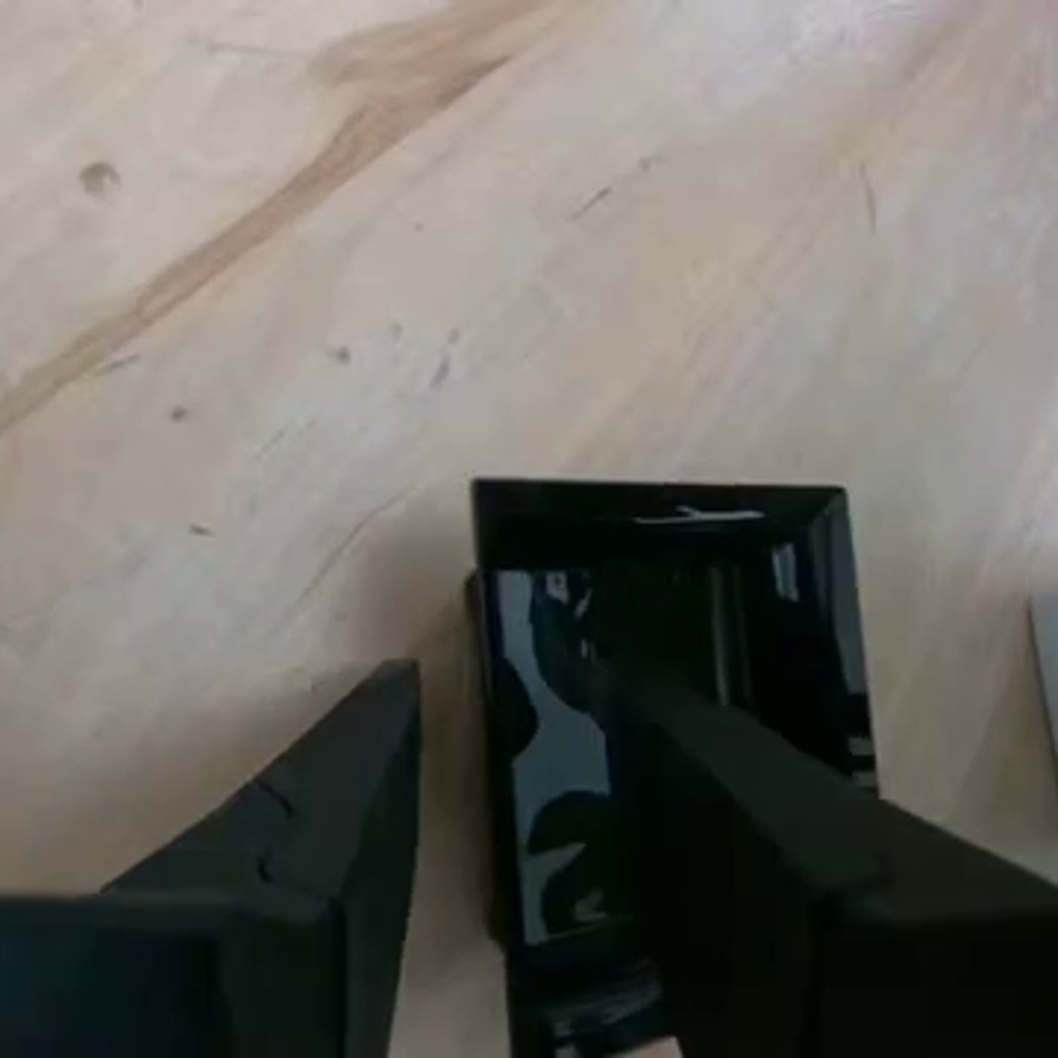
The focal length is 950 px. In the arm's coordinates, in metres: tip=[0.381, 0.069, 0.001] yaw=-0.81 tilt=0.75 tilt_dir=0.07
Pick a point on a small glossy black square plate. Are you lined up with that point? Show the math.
Small glossy black square plate: pixel (715, 636)
Where the gripper would land, going straight down: (502, 696)
Gap right in the image ≈ 0.028 m
Gap up in the image ≈ 0.008 m
Image right, in the arm's axes = (cos(yaw), sin(yaw)) = (cos(-0.81), sin(-0.81)) = (0.689, -0.724)
Image up, in the arm's axes = (-sin(yaw), cos(yaw)) = (0.724, 0.689)
Move = gap right × image right + gap up × image up = 0.028 × (0.689, -0.724) + 0.008 × (0.724, 0.689) = (0.025, -0.015) m
Target = tip + move = (0.381, 0.069) + (0.025, -0.015) = (0.406, 0.054) m
Length of the move = √(0.025² + (-0.015)²) = 0.029 m
Lined up (within 0.02 m)? 0.029 ≥ 0.02, so no
